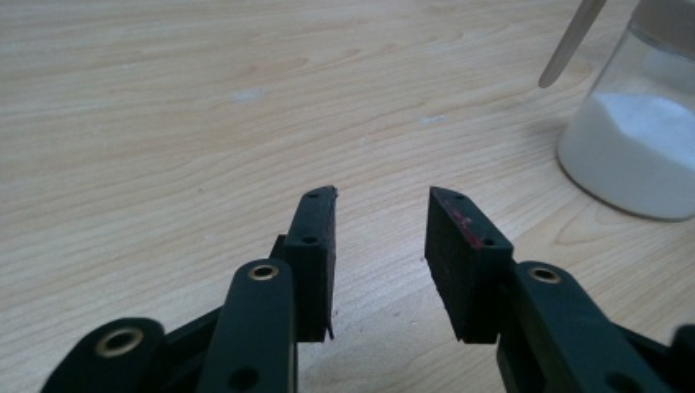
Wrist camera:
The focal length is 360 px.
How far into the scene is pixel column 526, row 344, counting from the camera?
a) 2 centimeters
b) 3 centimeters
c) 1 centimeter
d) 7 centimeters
d)
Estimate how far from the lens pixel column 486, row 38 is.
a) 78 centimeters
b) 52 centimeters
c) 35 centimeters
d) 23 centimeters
c)
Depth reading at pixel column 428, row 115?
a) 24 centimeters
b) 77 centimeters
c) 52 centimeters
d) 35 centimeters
a)
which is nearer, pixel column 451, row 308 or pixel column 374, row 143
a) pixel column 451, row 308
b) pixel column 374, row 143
a)
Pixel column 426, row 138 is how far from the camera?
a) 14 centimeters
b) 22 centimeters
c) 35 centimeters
b)
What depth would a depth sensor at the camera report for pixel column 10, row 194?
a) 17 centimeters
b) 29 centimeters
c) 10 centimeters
a)
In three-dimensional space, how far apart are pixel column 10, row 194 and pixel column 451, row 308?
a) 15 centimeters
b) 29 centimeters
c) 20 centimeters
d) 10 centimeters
c)
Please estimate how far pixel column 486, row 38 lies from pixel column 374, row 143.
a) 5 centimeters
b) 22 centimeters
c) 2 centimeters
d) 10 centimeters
b)
